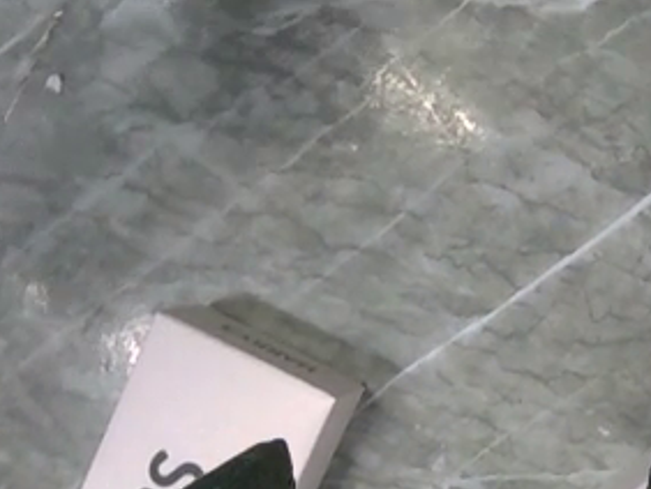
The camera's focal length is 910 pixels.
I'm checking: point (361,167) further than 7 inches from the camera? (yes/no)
Yes.
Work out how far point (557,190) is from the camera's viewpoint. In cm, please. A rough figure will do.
About 27 centimeters.
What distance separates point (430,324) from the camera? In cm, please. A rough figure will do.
About 28 centimeters.
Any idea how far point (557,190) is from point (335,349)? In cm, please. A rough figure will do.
About 8 centimeters.
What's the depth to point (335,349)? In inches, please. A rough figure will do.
About 11 inches.
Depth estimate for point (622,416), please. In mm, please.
About 262 millimeters.
